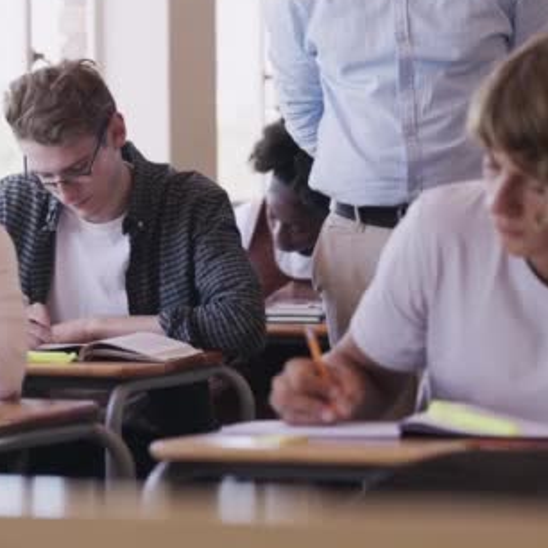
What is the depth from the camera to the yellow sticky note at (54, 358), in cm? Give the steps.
Edges: (26, 357), (77, 357)
Actual size across the view ≈ 10.4 cm
Apparent size = 77 − 26 = 51 px
Focal length ≈ 1770 px
Distance = focal length × actual size ÷ apparent size = 1770 × 10.4 ÷ 51 = 360.9 cm
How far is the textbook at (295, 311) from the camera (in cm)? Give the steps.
Edges: (265, 313), (324, 312)
Actual size across the view ≈ 16.4 cm
Apparent size = √((324 − 265)² + (313 − 312)²) = 59 px
Distance = focal length × actual size ÷ apparent size = 1770 × 16.4 ÷ 59 = 492.0 cm
